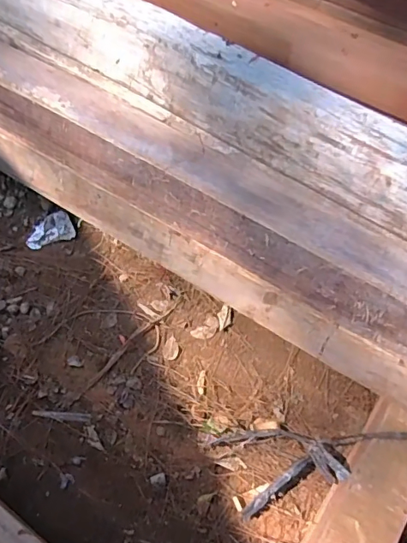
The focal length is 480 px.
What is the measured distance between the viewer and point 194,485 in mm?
727

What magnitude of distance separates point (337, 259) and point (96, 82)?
49.2cm

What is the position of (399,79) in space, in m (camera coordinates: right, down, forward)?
(0.261, -0.256, 0.729)

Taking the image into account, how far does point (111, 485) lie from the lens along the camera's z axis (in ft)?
2.323

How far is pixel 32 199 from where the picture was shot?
38.95 inches

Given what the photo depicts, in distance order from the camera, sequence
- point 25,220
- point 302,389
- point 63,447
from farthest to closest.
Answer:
point 25,220 → point 302,389 → point 63,447

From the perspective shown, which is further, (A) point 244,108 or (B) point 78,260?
(B) point 78,260

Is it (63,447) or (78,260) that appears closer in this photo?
(63,447)

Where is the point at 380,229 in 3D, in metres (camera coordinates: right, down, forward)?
(0.250, -0.055, 0.744)

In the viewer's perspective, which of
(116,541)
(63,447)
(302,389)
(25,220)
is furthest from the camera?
(25,220)

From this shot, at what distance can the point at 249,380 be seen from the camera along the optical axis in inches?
32.97

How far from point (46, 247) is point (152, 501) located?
518 mm

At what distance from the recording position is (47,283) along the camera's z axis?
88.6cm

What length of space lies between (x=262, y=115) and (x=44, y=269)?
0.474 m

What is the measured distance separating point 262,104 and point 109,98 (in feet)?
0.846

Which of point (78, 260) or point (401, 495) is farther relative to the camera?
point (78, 260)

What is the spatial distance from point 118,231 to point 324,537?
580 millimetres

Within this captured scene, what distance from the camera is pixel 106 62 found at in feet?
2.681

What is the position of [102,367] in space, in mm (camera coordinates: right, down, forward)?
(-176, 168, 806)

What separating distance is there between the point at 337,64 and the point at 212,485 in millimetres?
648

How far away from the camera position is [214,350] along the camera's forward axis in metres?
0.860

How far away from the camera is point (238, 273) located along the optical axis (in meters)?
0.780

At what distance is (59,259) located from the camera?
0.920 m
